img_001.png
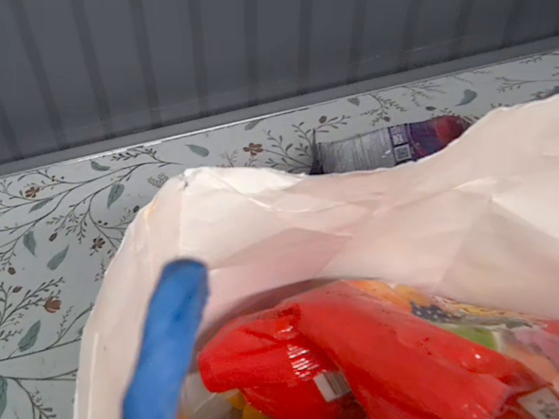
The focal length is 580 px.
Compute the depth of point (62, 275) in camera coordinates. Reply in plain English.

Approximately 50.6cm.

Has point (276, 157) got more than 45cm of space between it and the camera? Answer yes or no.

Yes

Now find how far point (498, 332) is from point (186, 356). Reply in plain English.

20.5cm or so.

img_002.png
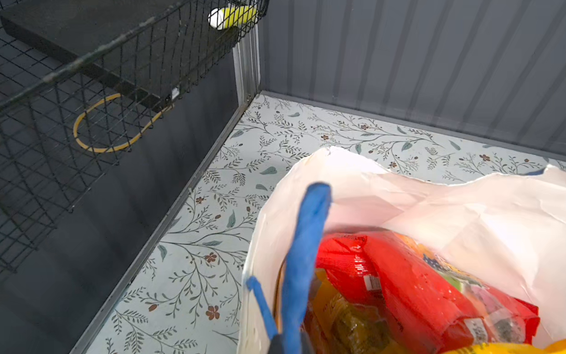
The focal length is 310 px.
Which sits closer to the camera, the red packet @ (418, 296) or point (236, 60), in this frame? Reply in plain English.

Going with the red packet @ (418, 296).

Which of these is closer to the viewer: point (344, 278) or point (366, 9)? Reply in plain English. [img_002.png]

Point (344, 278) is closest.

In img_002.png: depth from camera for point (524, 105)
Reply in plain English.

Maybe 59.1cm.

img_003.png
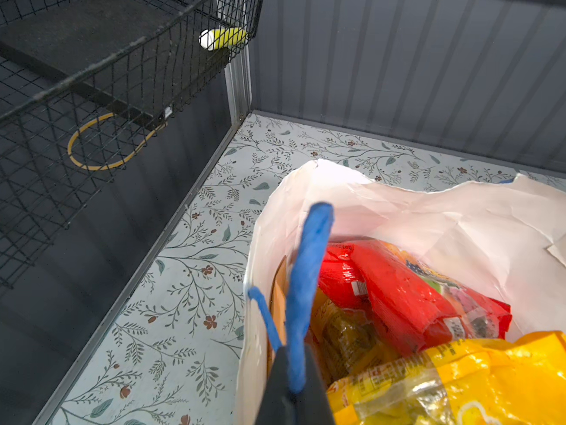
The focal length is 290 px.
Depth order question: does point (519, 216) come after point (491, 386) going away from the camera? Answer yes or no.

Yes

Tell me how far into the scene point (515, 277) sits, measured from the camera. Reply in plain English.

22.2cm.

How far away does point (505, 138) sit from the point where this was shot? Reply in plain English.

About 61.2cm from the camera.

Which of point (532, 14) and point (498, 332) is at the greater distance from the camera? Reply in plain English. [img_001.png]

My answer is point (532, 14).

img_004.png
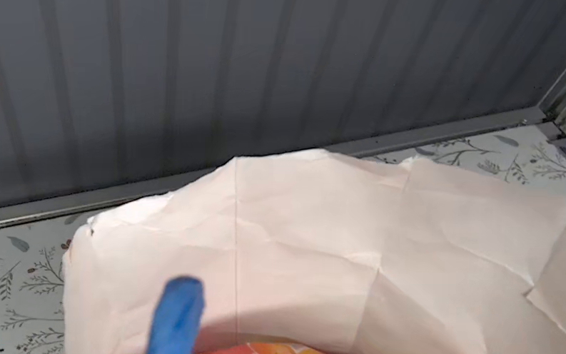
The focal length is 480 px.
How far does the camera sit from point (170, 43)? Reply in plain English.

Looks like 48.2cm.

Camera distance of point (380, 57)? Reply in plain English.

I'd say 61.9cm.

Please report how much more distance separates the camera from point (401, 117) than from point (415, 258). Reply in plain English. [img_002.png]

Roughly 49.3cm.

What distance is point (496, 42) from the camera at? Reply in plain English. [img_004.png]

68.2cm, roughly.

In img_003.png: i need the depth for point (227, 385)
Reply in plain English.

Maybe 36.6cm.

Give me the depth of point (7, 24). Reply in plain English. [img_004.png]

39.3cm, roughly.

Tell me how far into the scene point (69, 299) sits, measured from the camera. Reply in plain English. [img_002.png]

Maybe 39.1cm.

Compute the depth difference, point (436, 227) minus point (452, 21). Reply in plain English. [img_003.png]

Estimated -27.1cm.

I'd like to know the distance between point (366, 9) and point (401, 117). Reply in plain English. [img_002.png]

Looks like 23.9cm.

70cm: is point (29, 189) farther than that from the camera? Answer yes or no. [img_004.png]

No

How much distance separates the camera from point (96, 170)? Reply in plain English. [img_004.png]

About 55.0cm.

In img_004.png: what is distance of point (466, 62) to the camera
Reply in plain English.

I'd say 68.9cm.

